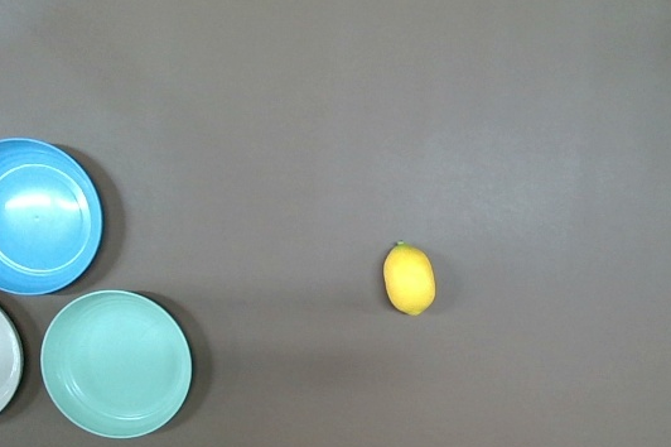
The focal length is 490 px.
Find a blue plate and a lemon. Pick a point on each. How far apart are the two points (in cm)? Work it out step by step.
Blue plate: pixel (44, 198), depth ≈ 62.5 cm
Lemon: pixel (406, 268), depth ≈ 58.0 cm
Difference in the image plane ≈ 47.6 cm
Depth difference = 62.5 - 58.0 = 4.5 cm
Total distance = √(difference in the image plane² + depth difference²) = √(47.6² + 4.5²) = 47.8 cm
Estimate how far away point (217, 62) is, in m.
0.612
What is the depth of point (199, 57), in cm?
61.2
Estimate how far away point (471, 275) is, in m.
0.636
